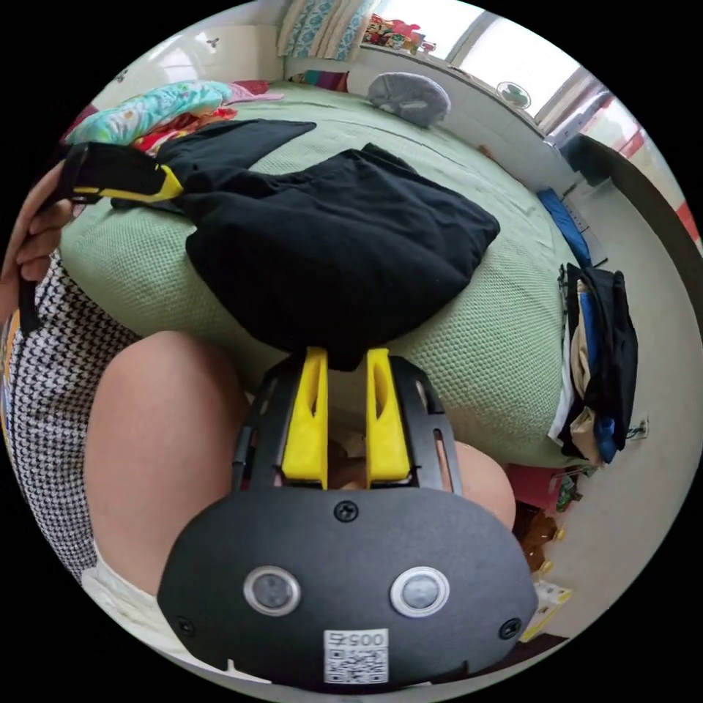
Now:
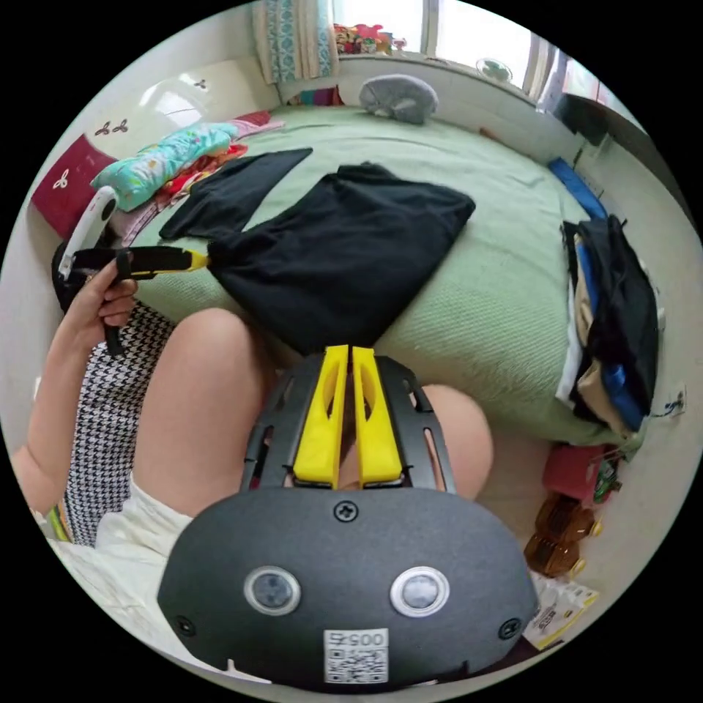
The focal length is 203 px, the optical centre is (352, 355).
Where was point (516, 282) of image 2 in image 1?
[528, 323]
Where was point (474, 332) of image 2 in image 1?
[494, 379]
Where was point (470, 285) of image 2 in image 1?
[493, 325]
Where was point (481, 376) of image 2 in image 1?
[493, 423]
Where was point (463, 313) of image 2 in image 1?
[486, 358]
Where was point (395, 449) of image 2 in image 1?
moved
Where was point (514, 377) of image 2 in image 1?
[520, 423]
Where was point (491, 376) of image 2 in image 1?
[501, 423]
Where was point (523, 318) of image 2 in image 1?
[533, 363]
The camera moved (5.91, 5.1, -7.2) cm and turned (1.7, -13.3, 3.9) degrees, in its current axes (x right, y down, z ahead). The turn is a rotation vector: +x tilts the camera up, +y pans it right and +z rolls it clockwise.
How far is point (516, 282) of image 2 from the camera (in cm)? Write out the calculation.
Match in image 1: (528, 323)
Lens distortion: too large to triangulate
Depth ≈ 24.8 cm
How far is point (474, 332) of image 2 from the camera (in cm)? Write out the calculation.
Match in image 1: (494, 379)
Lens distortion: too large to triangulate
Depth ≈ 23.6 cm
